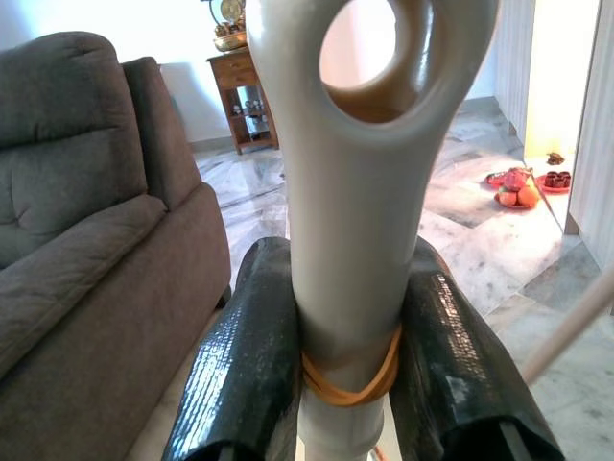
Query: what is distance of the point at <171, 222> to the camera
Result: Its depth is about 102.2 cm.
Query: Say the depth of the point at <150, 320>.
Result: It's about 93.0 cm away.
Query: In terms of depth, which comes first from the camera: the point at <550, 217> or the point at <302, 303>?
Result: the point at <302, 303>
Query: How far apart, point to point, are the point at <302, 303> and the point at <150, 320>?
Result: It comes to 96.6 cm.
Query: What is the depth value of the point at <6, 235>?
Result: Approximately 101.3 cm.
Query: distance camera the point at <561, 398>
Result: Close to 88.0 cm.
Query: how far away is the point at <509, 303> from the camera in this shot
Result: I'd say 113.4 cm.
